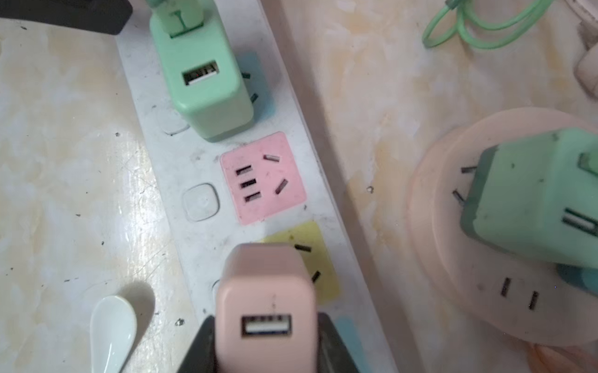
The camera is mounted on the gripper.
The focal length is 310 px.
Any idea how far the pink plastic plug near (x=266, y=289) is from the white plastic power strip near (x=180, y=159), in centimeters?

About 9.1 centimeters.

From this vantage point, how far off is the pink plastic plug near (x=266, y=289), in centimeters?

About 7.8 centimeters.

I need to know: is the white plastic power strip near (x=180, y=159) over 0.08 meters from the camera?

Yes.

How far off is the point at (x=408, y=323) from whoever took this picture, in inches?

About 7.1 inches.

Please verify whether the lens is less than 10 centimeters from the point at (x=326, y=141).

No.

